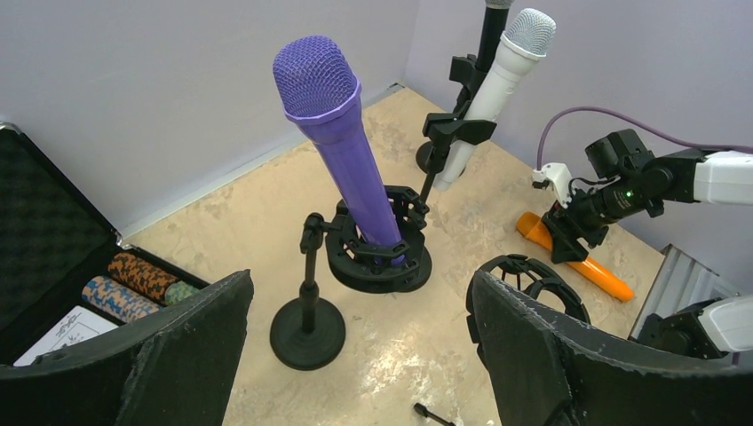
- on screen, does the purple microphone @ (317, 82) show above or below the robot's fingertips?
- In the photo, the purple microphone @ (317, 82) is above the robot's fingertips.
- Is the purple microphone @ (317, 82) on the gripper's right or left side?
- My answer: left.
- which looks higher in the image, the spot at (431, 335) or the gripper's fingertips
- In the image, the gripper's fingertips appear higher than the spot at (431, 335).
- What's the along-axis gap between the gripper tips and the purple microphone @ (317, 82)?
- Roughly 0.11 metres.
